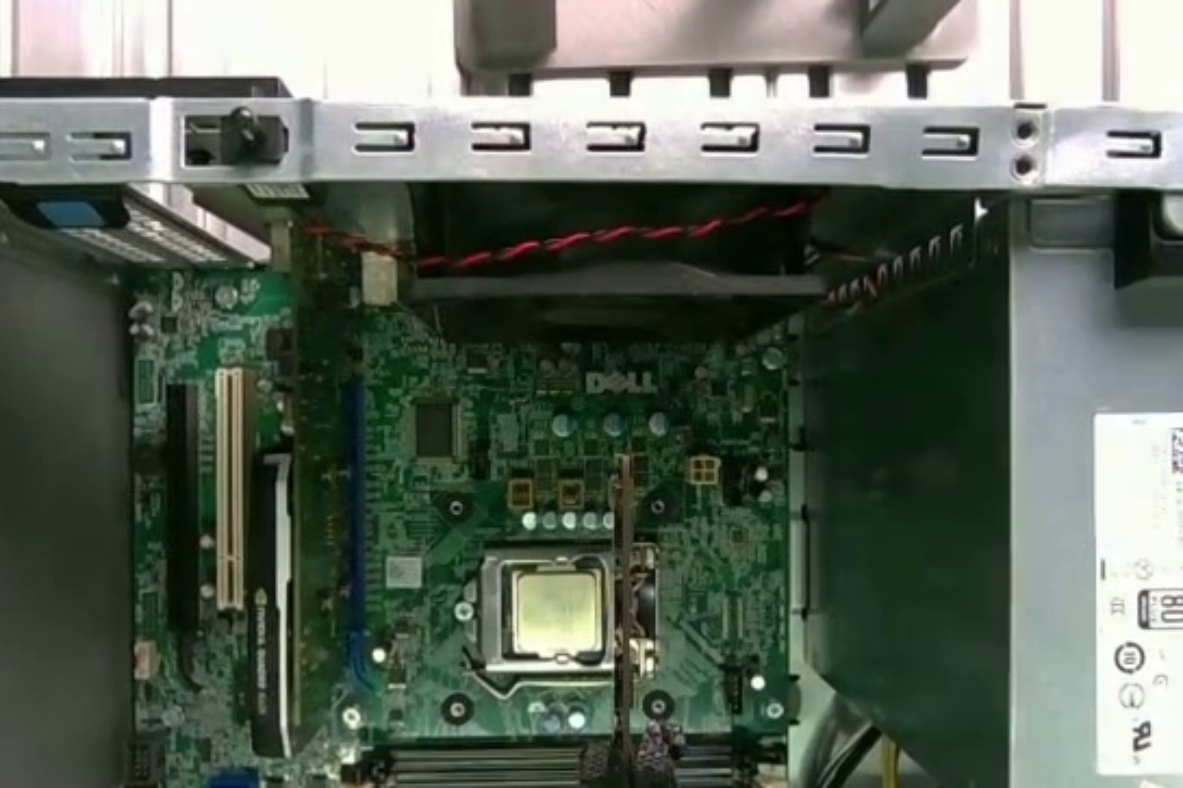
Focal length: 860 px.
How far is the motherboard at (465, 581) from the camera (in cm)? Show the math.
Actual size ≈ 24.1 cm
Edge pixels: (138, 588), (787, 576)
Apparent size = sqrt((787 - 138)^2 + (588 - 576)^2) = 649 px
Distance = focal length * actual size / apparent size = 860 * 24.1 / 649 = 31.9 cm
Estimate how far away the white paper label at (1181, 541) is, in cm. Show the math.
Actual size ≈ 7.8 cm
Edge pixels: (1181, 413), (1181, 773)
Apparent size = 773 - 413 = 360 px
Distance = focal length * actual size / apparent size = 860 * 7.8 / 360 = 18.6 cm
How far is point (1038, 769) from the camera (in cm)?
18.3
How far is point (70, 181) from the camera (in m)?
0.161
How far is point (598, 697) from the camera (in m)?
0.322
